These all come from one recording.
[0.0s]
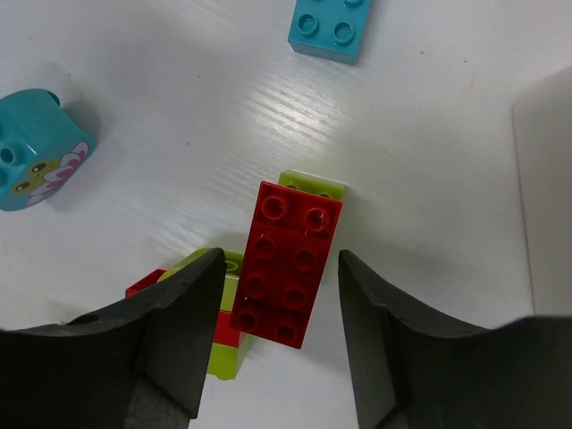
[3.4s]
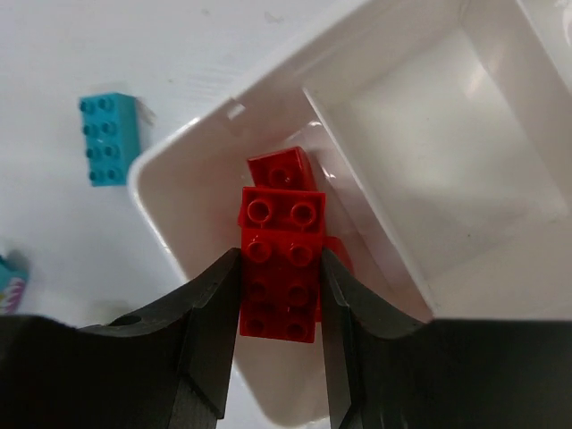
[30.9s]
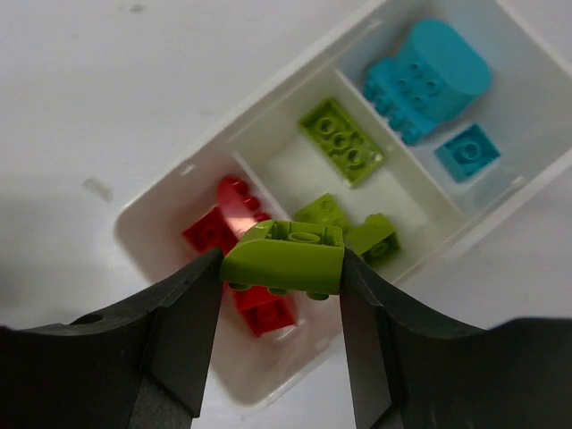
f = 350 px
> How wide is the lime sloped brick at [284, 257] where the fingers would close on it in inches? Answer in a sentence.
From the image, the width of the lime sloped brick at [284, 257] is estimated at 1.7 inches.
